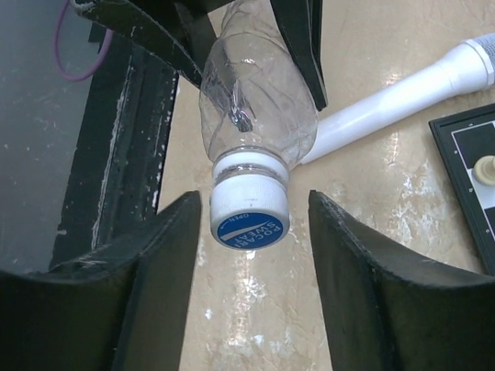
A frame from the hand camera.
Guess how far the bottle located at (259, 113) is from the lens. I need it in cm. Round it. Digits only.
15
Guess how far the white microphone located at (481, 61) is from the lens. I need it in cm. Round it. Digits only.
31
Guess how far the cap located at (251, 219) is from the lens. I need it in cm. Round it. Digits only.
13
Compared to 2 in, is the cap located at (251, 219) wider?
No.
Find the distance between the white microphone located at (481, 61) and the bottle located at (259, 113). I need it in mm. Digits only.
254
